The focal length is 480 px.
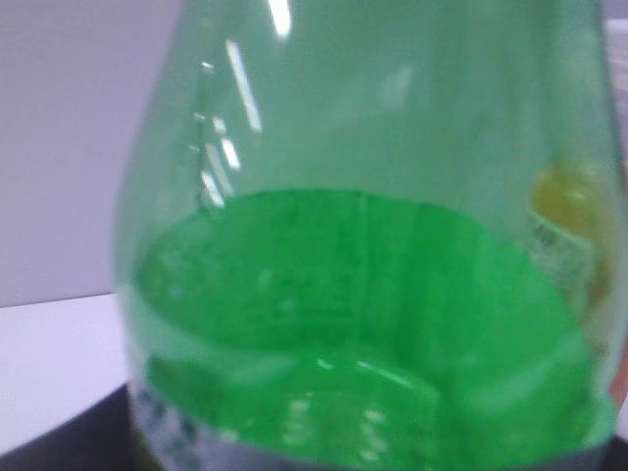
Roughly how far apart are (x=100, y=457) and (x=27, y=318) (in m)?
0.25

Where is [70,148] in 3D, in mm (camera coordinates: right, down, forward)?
(-147, -44, 290)

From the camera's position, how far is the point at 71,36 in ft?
0.86

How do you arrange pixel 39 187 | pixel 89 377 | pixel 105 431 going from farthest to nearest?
pixel 39 187 > pixel 89 377 > pixel 105 431

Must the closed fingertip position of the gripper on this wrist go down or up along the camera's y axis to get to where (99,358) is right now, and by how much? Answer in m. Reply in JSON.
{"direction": "down", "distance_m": 0.038}

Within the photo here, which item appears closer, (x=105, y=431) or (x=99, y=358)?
(x=105, y=431)

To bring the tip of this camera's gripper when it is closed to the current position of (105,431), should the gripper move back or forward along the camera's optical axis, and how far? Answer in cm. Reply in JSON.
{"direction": "back", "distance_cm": 5.0}

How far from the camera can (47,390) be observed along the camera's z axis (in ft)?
0.75

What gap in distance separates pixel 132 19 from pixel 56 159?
94 mm

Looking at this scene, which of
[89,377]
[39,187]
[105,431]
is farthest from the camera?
[39,187]

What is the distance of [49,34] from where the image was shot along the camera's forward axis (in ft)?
0.85

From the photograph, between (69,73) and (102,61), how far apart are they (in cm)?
1.9

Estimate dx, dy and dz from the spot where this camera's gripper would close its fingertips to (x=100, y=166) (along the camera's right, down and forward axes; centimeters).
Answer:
(-13.6, -6.7, 18.0)

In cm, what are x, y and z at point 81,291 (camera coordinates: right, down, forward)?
(-15.6, 4.6, 32.2)

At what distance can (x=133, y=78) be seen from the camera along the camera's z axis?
0.28 meters

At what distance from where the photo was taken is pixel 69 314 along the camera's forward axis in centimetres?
27.9

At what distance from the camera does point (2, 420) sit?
0.21 m

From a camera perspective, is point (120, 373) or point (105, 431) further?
point (120, 373)

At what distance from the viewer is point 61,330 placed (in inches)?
10.51

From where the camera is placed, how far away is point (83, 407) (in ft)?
0.73

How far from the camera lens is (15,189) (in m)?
0.29

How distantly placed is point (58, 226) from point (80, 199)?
22mm

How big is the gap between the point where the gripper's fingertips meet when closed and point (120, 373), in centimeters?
16.6

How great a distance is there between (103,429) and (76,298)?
0.821ft

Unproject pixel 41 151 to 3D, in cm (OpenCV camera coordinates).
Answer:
(-16.1, -4.1, 28.4)

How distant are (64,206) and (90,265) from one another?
0.04m
